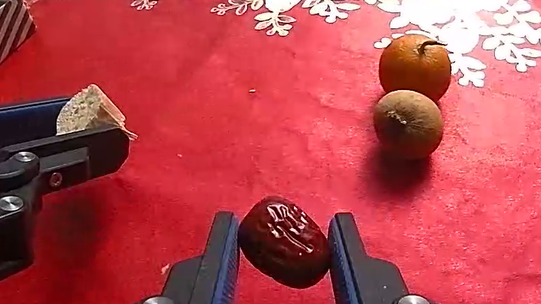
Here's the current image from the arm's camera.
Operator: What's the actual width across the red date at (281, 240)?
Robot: 2.7cm.
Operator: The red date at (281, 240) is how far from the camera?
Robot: 10.9cm.
